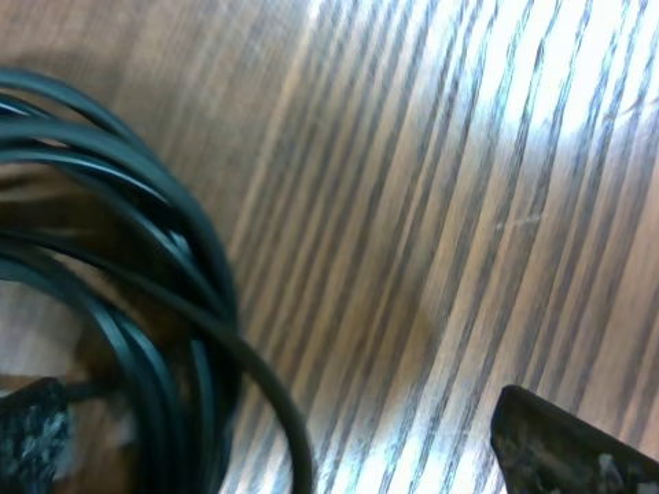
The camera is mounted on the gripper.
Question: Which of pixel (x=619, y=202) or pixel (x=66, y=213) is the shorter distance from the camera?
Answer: Pixel (x=66, y=213) is closer.

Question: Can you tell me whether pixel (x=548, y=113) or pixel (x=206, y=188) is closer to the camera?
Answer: The closer one is pixel (x=206, y=188).

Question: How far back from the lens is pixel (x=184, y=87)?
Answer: 0.102 metres, roughly.

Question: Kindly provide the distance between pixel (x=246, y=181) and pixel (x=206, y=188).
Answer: Somewhere around 0.010 metres.

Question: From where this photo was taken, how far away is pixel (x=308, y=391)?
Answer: It's roughly 0.111 metres from the lens.

